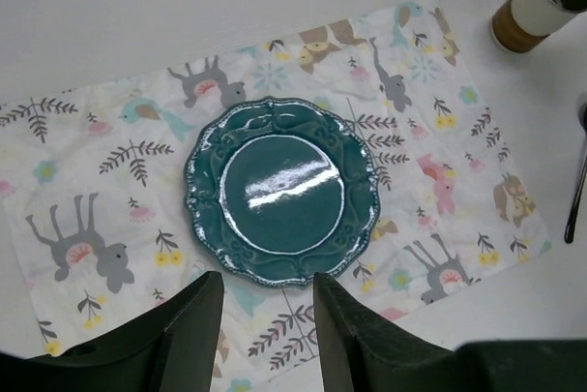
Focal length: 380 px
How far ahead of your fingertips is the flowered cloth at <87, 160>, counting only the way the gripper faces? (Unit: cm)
22 cm
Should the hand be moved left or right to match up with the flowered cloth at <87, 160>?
left
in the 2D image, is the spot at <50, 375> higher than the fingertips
no
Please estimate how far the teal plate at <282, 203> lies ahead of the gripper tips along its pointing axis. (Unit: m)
0.20 m
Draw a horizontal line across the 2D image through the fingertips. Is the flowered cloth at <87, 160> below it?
no
